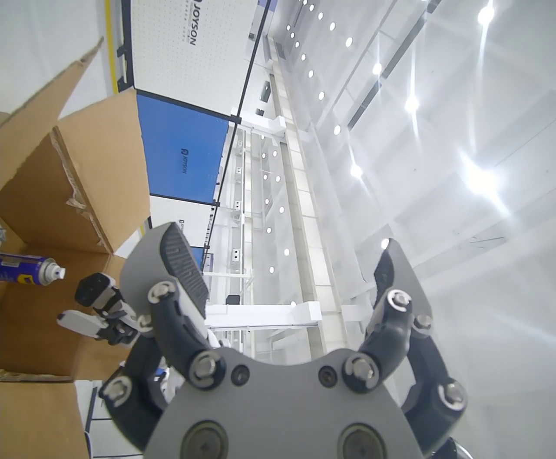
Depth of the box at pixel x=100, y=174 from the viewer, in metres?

Roughly 0.290 m from the viewpoint.

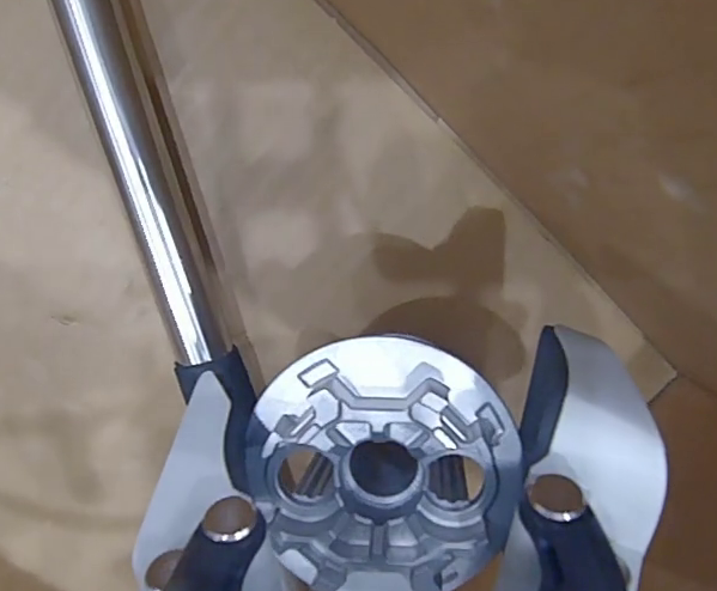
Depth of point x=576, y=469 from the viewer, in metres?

Roughly 0.083 m from the viewpoint.

